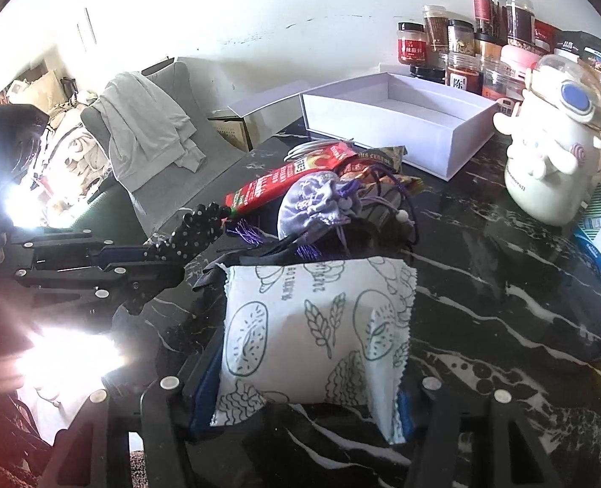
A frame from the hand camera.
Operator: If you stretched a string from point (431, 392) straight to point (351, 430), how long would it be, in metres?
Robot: 0.073
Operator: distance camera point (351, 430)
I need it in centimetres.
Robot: 11.2
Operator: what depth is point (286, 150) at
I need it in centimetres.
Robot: 33.8
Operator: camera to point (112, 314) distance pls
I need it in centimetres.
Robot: 10.0
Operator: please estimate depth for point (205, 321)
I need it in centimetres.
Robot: 17.5
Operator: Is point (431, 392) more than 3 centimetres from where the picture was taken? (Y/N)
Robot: Y.
